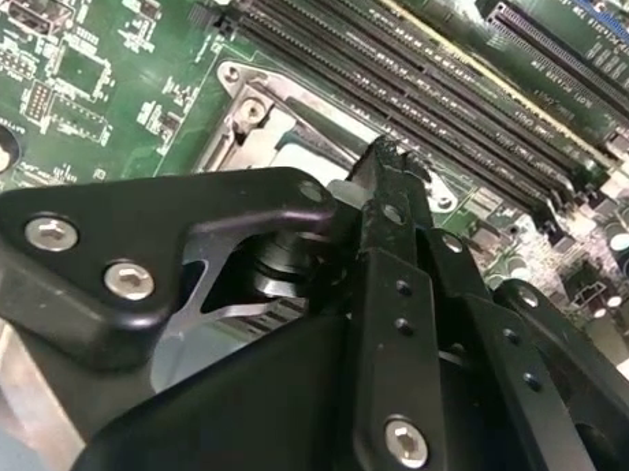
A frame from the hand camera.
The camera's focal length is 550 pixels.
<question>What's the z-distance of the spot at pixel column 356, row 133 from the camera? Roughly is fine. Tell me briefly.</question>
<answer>Somewhere near 195 millimeters.</answer>
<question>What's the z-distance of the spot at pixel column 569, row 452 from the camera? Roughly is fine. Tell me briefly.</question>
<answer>Somewhere near 70 millimeters.</answer>
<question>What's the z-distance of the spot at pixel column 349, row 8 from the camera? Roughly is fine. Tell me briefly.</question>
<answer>Somewhere near 167 millimeters.</answer>
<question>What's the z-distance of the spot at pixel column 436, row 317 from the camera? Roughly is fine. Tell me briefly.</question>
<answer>Somewhere near 104 millimeters.</answer>
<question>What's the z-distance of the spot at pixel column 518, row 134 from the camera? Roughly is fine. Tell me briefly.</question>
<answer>Somewhere near 188 millimeters.</answer>
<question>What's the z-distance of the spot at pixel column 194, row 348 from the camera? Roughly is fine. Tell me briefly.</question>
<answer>Somewhere near 253 millimeters.</answer>
